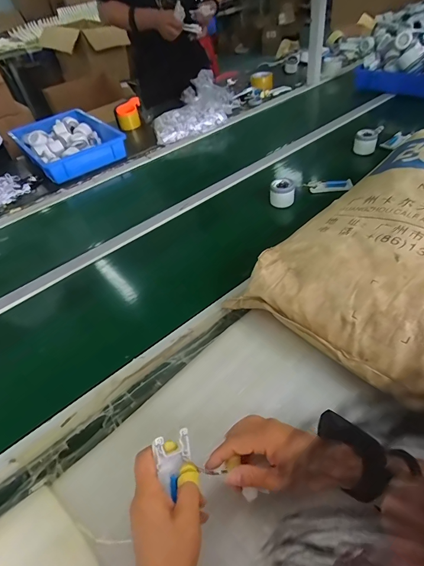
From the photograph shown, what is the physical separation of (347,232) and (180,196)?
1862mm

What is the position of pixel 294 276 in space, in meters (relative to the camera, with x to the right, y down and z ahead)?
(0.128, -0.009, 0.526)

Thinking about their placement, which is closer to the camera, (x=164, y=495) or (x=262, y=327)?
(x=164, y=495)

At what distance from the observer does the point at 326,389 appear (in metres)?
0.507

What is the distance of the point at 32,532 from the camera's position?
1.332ft

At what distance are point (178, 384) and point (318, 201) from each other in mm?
605

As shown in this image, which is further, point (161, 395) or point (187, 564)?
point (161, 395)

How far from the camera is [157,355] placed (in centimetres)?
57.0

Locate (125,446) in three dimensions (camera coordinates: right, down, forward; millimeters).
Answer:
(-122, 230, 473)

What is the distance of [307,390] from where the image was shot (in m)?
0.516

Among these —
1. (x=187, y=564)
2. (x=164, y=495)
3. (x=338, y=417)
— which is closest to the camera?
(x=187, y=564)

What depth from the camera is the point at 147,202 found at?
7.335ft

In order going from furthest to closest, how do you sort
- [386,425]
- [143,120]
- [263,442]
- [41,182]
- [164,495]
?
[143,120]
[41,182]
[386,425]
[263,442]
[164,495]

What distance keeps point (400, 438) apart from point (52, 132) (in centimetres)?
134.3

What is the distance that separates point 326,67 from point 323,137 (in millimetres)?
586

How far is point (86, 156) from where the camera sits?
1.075 metres

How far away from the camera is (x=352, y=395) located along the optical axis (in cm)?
49.1

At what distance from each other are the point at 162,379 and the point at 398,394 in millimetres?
338

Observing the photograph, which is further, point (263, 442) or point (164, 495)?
point (263, 442)

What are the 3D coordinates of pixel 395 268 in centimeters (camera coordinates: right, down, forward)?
(24.9, -1.9, 45.6)

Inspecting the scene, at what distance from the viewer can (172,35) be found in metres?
1.404

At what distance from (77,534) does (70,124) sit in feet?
4.290

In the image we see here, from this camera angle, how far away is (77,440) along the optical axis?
0.486 meters
